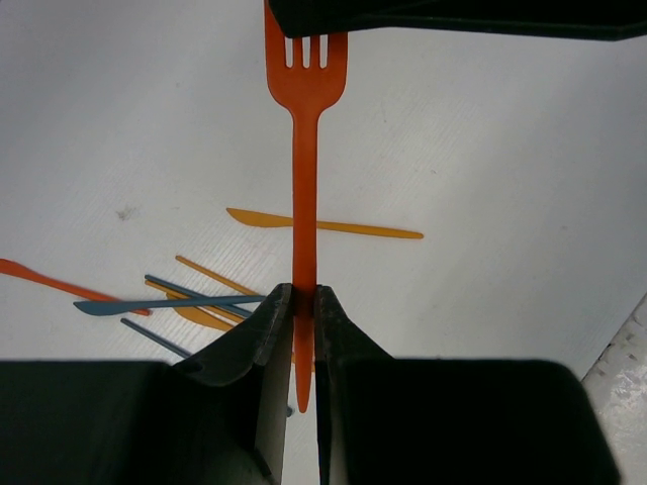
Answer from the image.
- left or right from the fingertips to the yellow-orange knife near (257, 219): Left
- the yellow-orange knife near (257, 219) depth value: 38.1 cm
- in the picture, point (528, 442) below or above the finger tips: Below
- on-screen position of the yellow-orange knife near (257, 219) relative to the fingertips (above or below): Above
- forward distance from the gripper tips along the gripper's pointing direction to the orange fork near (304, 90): 2.4 cm
